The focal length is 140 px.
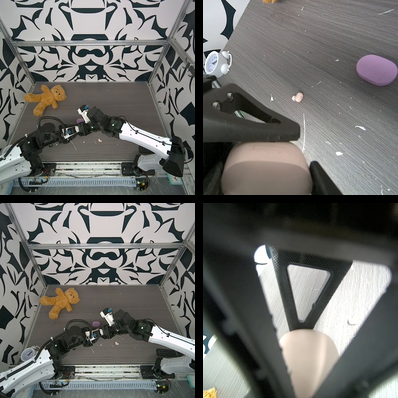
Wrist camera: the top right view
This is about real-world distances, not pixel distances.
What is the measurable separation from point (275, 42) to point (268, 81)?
0.114 m

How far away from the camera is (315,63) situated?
34.3 centimetres

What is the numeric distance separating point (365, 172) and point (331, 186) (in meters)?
0.232

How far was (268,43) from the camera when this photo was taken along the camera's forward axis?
0.410 meters

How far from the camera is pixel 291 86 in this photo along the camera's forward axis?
356 mm

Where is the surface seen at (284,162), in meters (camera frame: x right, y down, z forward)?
(-0.010, 0.036, 0.085)

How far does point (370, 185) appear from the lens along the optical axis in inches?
10.70

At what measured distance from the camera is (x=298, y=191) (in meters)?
0.091

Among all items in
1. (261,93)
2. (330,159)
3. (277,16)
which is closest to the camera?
(330,159)

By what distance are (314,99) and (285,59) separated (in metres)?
0.132

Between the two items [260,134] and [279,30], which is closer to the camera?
[260,134]

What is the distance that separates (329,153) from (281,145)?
9.08 inches

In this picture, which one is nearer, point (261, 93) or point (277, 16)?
point (261, 93)

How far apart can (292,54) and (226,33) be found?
0.380 meters

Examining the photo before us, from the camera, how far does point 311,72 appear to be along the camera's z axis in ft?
1.126

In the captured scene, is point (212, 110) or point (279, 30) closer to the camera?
point (212, 110)

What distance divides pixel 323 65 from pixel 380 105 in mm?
127

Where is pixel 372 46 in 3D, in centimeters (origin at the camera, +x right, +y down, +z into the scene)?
(13.5, -9.3, 30.5)

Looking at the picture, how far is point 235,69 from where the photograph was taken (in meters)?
0.450

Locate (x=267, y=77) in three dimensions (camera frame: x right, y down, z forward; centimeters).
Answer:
(-9.9, -5.3, 39.1)

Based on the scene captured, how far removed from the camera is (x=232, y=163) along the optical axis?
0.255 ft

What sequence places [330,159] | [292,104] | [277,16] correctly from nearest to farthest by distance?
[330,159]
[292,104]
[277,16]

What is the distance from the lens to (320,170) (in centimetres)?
8.9
